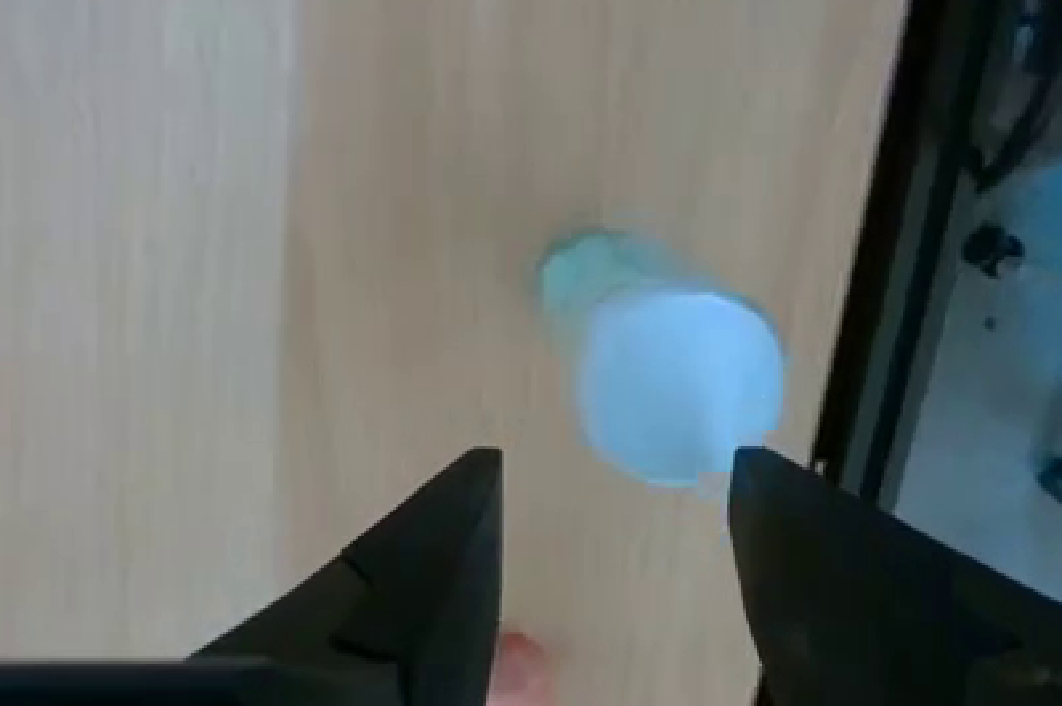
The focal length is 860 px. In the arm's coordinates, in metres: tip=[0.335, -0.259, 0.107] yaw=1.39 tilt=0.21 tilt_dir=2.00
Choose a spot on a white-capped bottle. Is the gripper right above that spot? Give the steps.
White-capped bottle: at (678, 378)
Spot straight below the gripper: (529, 363)
Error right in the picture: about 0.010 m
Error up in the picture: about 0.014 m
Picture right, in the arm's axes = (cos(yaw), sin(yaw)) = (cos(1.39), sin(1.39)) = (0.180, 0.984)
Picture up, in the arm's axes = (-sin(yaw), cos(yaw)) = (-0.984, 0.180)
Move = error right * picture right + error up * picture up = 0.010 * (0.180, 0.984) + 0.014 * (-0.984, 0.180) = (-0.012, 0.012) m
Target = tip + move = (0.335, -0.259) + (-0.012, 0.012) = (0.323, -0.247) m
Length of the move = sqrt((-0.012)^2 + 0.012^2) = 0.017 m
Lined up (within 0.02 m)? 0.017 < 0.02, so yes
